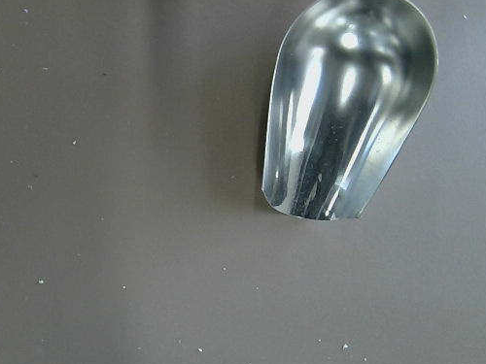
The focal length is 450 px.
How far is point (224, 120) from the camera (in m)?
0.307
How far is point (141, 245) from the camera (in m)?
0.307
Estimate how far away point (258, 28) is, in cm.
30.6
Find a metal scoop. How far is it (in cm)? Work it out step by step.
Location: (357, 63)
Opposite edges: (277, 59), (424, 101)
Apparent size = √((424 − 277)² + (101 − 59)²) = 153 px
Real size ≈ 9.8 cm
Depth = focal length × real size ÷ apparent size = 450 × 9.8 ÷ 153 = 28.8 cm
